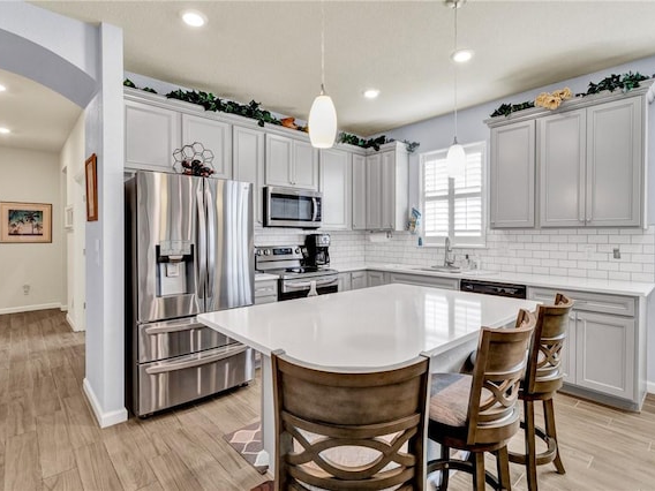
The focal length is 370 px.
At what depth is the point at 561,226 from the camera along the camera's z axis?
126 inches

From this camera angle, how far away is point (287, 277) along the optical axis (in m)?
3.73

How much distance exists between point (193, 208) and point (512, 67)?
2931 mm

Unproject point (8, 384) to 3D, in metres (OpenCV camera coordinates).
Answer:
(-2.82, 1.23, 3.35)

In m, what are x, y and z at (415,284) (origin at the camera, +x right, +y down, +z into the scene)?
(0.97, 0.42, 4.00)

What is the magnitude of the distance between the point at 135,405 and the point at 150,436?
32cm

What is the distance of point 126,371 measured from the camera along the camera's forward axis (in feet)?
9.19

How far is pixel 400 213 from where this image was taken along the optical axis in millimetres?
4686

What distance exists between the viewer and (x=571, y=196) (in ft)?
10.3

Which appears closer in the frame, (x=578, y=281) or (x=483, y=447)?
(x=483, y=447)

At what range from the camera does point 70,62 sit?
251 cm

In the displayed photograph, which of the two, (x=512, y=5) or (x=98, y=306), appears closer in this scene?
(x=512, y=5)

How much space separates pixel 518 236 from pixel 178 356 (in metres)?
3.39

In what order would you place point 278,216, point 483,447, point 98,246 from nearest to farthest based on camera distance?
point 483,447 → point 98,246 → point 278,216

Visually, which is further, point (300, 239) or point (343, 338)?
point (300, 239)

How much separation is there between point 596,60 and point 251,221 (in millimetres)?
3229

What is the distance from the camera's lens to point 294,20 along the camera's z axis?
2.54 metres

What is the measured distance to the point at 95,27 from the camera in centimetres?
261

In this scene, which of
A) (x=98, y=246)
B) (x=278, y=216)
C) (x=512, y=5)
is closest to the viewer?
(x=512, y=5)

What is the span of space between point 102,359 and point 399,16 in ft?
10.3

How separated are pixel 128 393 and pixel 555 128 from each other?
13.5 ft

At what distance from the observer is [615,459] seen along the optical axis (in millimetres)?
2116

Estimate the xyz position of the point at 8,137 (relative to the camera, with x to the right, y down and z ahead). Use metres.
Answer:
(-4.75, -1.61, 5.63)
